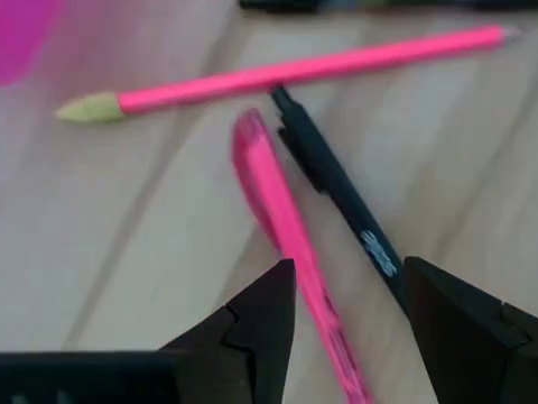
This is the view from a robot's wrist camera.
how far ahead along the gripper direction is the pink pen at x=288, y=235
Use centimeters. Answer: Approximately 3.2 cm.
Does the pink pen at x=288, y=235 appear on the left or right relative to the tool tip? Answer: The pink pen at x=288, y=235? left.
